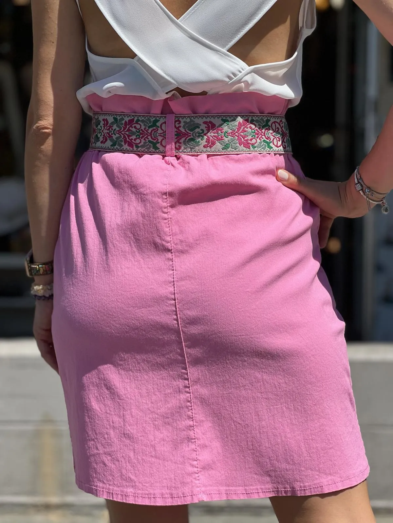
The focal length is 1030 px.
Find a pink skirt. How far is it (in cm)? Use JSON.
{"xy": [200, 325], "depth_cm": 125.1}
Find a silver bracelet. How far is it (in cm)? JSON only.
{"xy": [370, 193], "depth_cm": 141.8}
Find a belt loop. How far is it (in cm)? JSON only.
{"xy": [170, 135], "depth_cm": 130.1}
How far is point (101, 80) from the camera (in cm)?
132.5
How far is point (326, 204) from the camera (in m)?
1.41
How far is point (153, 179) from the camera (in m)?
1.27
